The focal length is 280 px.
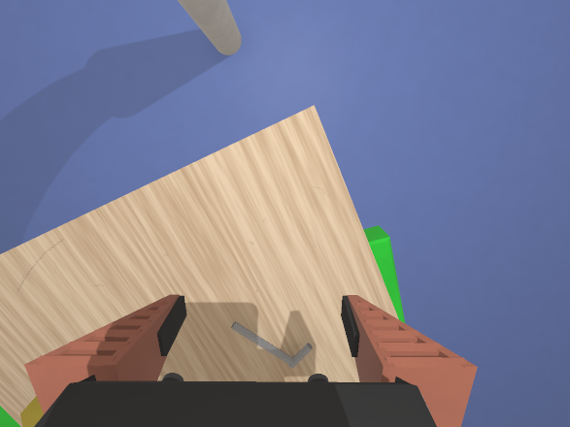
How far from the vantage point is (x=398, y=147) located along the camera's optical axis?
101.7 cm

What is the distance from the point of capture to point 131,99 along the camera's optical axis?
3.114 ft

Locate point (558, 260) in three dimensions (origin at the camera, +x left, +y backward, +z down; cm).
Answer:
(-111.5, -116.8, 19.1)

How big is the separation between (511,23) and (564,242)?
0.85 metres

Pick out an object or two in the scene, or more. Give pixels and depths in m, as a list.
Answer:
- hex key (271, 347): 0.240 m

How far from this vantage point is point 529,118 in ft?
3.28

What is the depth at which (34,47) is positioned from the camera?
2.941 feet

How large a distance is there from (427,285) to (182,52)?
1.27m

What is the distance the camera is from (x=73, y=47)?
89.9 cm

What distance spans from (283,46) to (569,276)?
146.0 centimetres

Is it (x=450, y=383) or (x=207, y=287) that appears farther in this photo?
(x=207, y=287)

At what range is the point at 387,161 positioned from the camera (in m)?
1.03

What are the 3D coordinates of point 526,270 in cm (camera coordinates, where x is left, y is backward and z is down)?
(-99.4, -117.8, 23.3)

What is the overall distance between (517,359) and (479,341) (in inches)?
8.80

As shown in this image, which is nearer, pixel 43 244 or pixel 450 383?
pixel 450 383

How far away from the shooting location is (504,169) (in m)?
1.05

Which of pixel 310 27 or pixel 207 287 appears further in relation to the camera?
pixel 310 27

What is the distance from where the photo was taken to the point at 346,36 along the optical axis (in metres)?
0.91
